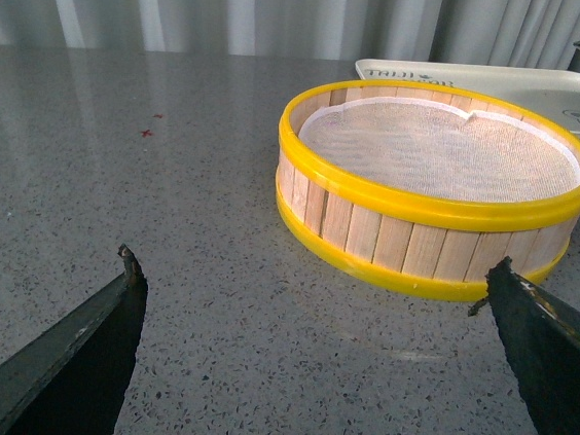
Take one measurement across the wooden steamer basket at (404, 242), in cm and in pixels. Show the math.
Physical size ≈ 17.9 cm
Opposite edges: (280, 161), (576, 220)
Apparent size = √((576 − 280)² + (220 − 161)²) = 302 px
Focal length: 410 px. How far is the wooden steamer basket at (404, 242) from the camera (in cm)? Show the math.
Distance = focal length × physical size / apparent size = 410 × 17.9 / 302 = 24.3 cm
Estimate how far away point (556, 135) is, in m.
0.307
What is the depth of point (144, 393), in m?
0.181
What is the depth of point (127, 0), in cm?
67.4
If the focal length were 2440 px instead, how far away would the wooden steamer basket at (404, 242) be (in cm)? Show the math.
Distance = focal length × physical size / apparent size = 2440 × 17.9 / 302 = 144.6 cm
